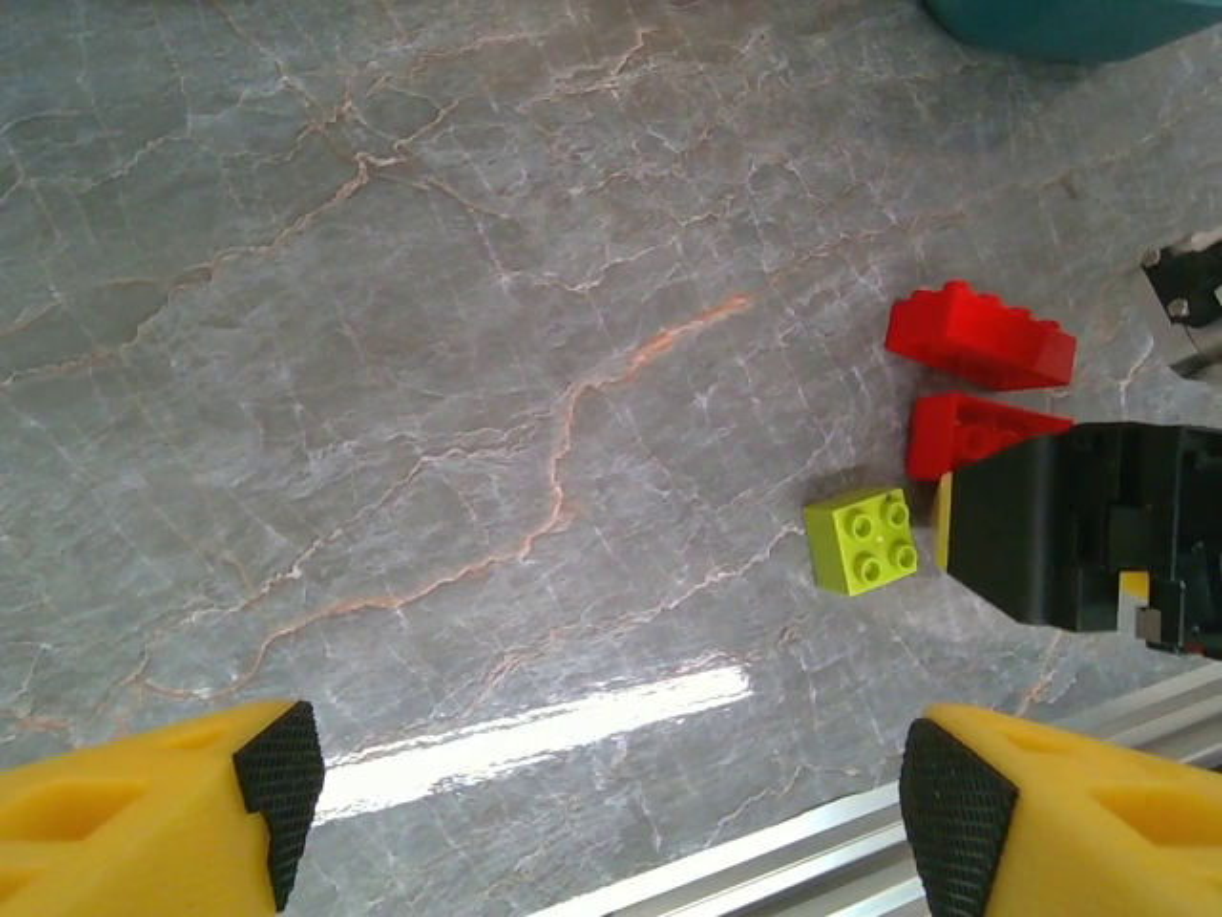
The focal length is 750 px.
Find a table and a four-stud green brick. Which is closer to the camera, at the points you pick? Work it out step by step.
Table: at (384, 287), depth ≈ 22.4 cm
Four-stud green brick: at (862, 541), depth ≈ 26.2 cm
Comparison: 22.4 < 26.2
Closer to the camera: table
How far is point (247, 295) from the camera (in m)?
0.211
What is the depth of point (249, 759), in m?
0.076
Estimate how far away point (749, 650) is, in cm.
27.0
